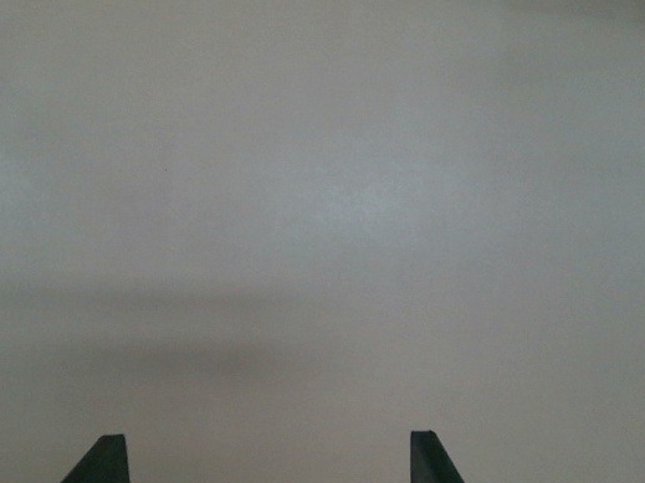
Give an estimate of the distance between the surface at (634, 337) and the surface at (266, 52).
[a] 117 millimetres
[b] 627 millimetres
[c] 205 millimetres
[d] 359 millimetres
[b]
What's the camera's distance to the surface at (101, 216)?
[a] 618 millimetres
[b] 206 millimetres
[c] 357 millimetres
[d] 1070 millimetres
[a]
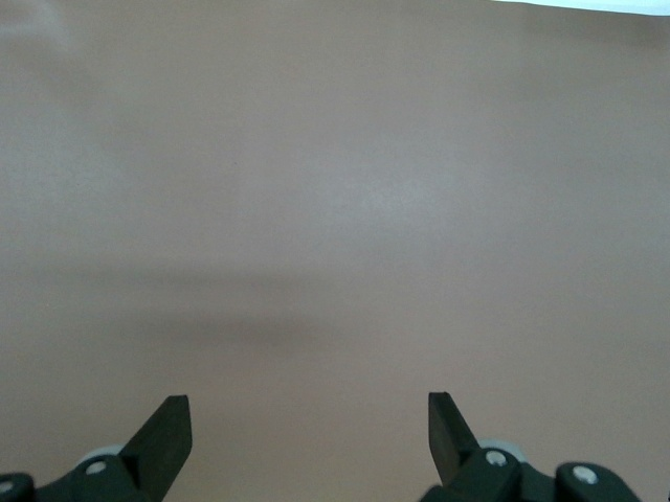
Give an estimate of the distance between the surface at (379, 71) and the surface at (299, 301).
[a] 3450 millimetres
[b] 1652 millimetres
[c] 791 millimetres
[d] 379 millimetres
[d]
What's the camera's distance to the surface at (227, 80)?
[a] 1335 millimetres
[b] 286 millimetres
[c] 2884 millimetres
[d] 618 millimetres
[d]
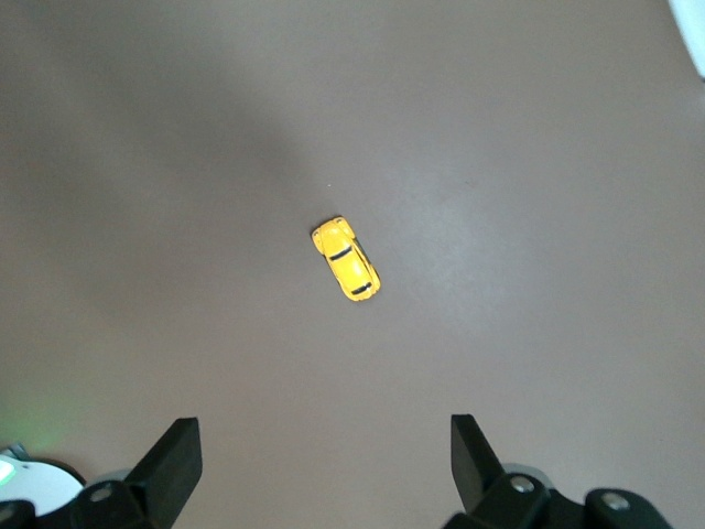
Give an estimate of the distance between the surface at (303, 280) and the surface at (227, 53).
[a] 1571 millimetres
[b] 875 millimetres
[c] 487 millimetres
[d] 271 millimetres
[d]
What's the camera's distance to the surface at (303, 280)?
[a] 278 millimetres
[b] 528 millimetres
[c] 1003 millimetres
[b]
